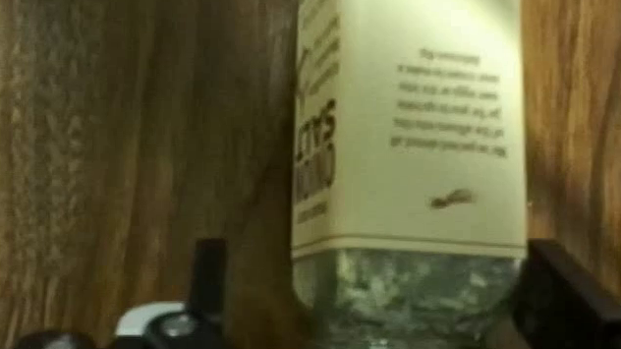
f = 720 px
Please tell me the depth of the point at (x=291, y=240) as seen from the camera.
18.1 cm.

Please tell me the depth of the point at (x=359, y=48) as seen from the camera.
14.9 cm.

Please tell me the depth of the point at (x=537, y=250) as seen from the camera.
15.9 cm.

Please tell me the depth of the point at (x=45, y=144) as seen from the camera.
16.7 cm.

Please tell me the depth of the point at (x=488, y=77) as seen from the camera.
15.5 cm.

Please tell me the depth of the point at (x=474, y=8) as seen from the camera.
15.7 cm.

